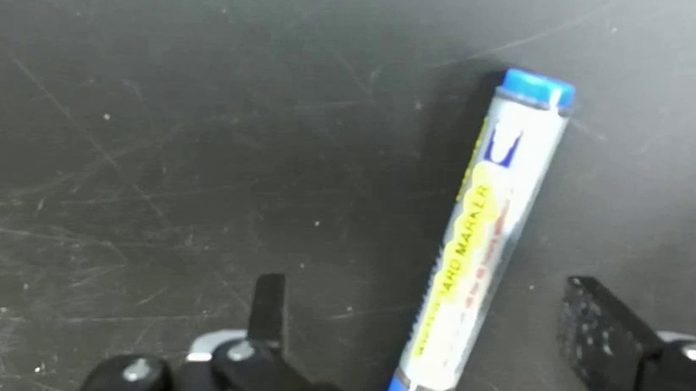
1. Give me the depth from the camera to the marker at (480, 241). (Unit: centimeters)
Estimated at 16.2 centimeters.
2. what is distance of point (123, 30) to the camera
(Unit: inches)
Around 6.4 inches.
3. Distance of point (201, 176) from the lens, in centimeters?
Looks like 17.5 centimeters.
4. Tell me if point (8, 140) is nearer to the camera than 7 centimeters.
no
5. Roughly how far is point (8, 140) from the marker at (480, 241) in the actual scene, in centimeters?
Roughly 13.3 centimeters in a straight line.
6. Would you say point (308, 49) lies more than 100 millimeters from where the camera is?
yes
